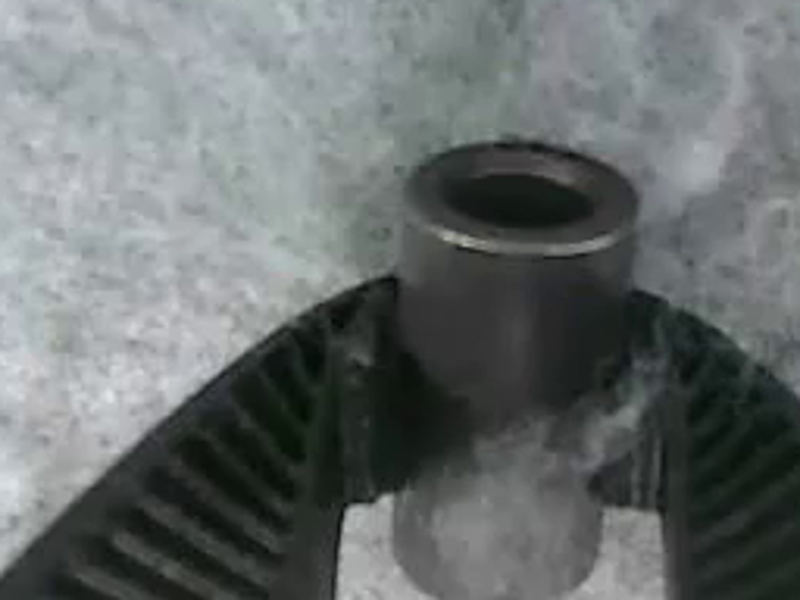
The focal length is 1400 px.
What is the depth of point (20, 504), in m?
0.13
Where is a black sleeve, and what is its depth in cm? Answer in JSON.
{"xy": [514, 245], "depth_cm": 10.2}
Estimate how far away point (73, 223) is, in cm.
12.2
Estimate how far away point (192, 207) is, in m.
0.12
